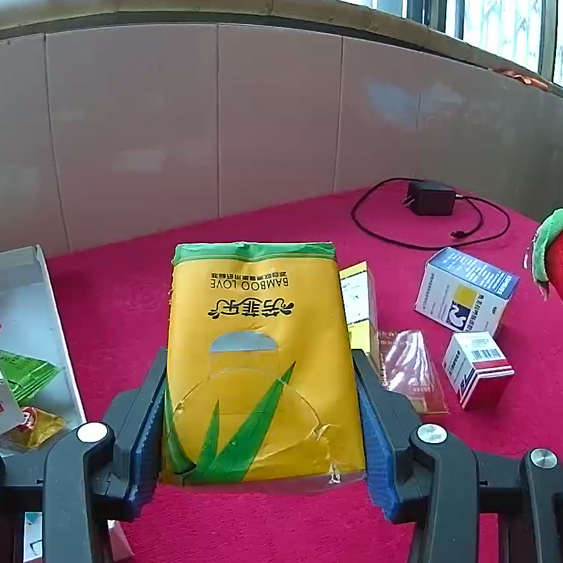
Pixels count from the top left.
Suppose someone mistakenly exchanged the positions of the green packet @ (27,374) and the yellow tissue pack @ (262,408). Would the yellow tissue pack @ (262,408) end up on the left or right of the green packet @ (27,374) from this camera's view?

left

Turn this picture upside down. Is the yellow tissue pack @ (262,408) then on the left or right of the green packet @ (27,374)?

left

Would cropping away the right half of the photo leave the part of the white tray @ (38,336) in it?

yes

